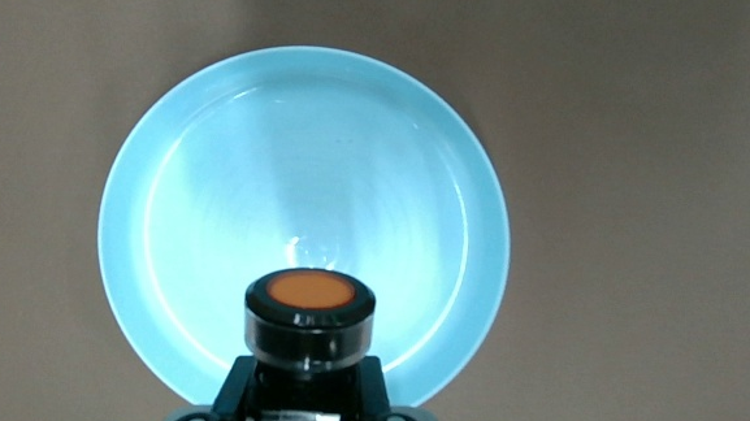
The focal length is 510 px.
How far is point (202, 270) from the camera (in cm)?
24.2
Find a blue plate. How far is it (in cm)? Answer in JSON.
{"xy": [291, 155], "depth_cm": 23.2}
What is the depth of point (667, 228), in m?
0.245
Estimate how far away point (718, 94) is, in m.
0.229
